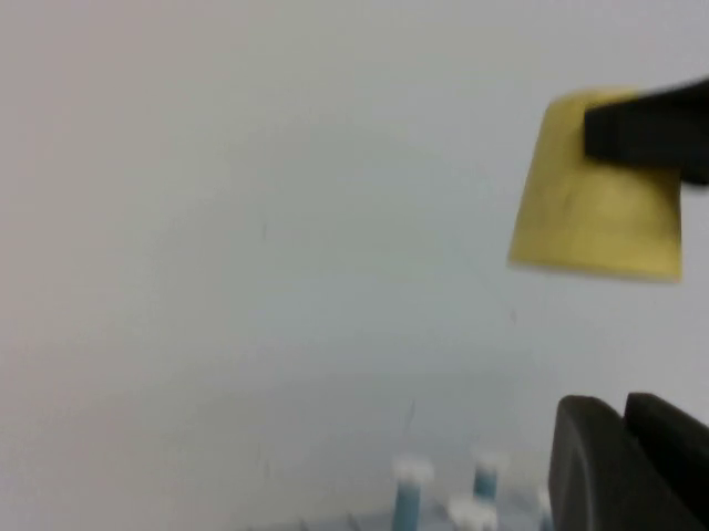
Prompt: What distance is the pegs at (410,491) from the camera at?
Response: approximately 46.2 centimeters

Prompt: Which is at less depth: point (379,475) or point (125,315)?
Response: point (125,315)

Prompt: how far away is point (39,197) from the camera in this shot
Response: approximately 47.3 centimeters

